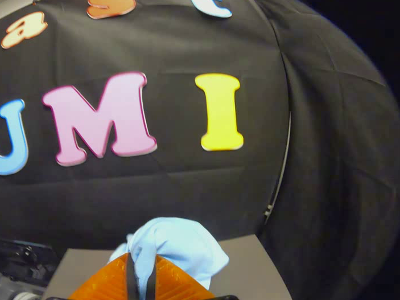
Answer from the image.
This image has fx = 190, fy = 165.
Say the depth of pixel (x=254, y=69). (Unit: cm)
63.1
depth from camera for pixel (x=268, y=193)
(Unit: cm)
76.8
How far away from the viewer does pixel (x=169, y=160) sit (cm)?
61.0
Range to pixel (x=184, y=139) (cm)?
61.1
